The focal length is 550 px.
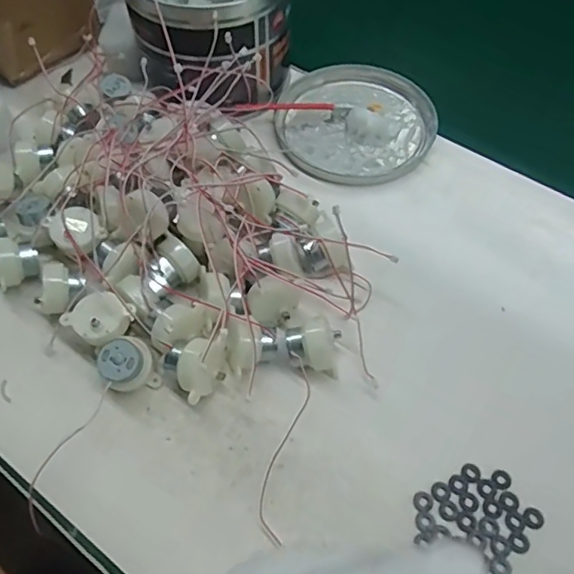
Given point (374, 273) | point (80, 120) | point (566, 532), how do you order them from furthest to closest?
point (80, 120), point (374, 273), point (566, 532)

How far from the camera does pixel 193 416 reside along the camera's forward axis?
32.7 cm

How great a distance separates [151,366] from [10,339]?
0.098 meters

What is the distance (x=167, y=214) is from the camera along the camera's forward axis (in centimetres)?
35.8

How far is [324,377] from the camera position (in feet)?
1.104

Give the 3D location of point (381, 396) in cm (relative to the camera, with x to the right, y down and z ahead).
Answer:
(5.7, 6.6, 33.5)

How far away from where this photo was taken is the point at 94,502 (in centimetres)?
29.7

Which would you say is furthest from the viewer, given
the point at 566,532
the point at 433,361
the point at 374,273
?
the point at 374,273

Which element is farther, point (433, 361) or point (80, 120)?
point (80, 120)

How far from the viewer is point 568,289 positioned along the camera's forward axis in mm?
378

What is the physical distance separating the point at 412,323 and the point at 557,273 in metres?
0.113

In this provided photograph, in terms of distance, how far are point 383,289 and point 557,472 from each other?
148 mm

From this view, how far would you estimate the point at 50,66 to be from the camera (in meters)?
0.491

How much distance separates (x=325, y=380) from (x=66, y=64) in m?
0.377

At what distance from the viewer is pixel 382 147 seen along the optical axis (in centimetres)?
45.2

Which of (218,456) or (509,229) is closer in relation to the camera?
(218,456)

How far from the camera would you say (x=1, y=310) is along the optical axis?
0.365 m

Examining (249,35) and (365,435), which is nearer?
(365,435)

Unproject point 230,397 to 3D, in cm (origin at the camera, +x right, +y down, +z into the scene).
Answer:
(-3.4, 6.7, 33.4)

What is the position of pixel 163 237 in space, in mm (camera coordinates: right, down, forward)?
(-81, -32, 360)

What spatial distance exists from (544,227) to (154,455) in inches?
12.20

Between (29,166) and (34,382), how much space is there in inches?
6.42

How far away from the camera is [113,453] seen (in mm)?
307
